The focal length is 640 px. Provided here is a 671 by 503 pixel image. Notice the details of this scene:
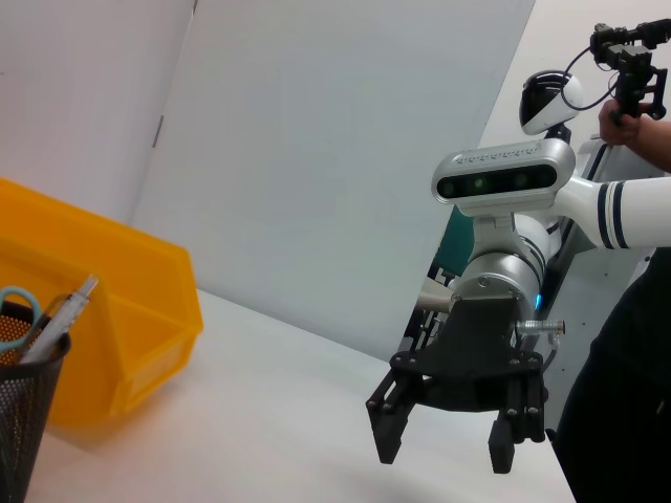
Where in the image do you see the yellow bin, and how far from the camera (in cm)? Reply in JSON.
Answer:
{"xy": [115, 325], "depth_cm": 42.2}

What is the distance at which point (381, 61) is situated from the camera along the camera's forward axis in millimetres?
794

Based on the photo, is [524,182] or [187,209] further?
[187,209]

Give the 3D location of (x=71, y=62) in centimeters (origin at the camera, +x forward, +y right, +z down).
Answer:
(60.4, -24.0, -18.0)

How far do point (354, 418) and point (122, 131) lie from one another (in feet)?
1.39

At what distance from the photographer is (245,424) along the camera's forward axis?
1.772 feet

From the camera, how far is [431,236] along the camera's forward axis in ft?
2.72

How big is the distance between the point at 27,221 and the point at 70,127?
13.8cm

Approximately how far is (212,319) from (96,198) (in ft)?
0.64

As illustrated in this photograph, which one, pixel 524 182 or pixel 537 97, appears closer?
pixel 524 182

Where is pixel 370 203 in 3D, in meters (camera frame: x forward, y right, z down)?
(0.826, 0.055, -0.065)

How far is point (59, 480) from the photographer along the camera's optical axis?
396 millimetres

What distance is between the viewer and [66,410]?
0.44m

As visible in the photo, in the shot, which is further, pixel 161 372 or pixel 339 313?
pixel 339 313

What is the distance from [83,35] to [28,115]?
3.80 inches

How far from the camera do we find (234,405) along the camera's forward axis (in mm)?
569

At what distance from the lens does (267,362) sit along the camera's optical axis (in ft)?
2.27

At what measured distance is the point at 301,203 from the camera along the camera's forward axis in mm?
834
